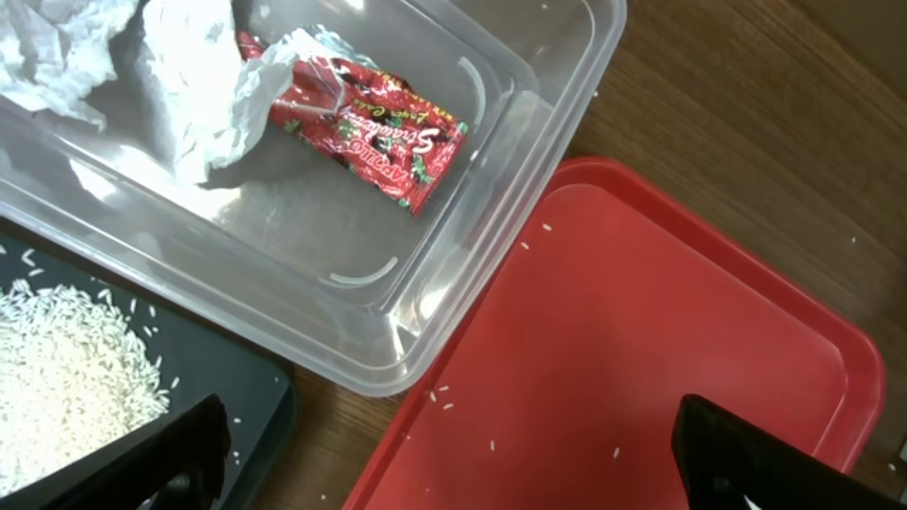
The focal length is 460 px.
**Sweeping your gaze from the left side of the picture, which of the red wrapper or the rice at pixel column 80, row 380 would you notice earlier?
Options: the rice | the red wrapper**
the rice

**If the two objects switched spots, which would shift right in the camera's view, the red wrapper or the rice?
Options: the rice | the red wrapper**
the rice

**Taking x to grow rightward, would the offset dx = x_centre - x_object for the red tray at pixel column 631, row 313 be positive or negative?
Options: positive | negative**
negative

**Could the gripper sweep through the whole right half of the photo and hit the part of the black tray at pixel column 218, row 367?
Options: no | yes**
no

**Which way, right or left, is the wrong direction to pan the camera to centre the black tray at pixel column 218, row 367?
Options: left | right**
right

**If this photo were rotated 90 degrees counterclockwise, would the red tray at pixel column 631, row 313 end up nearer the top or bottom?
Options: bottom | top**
top

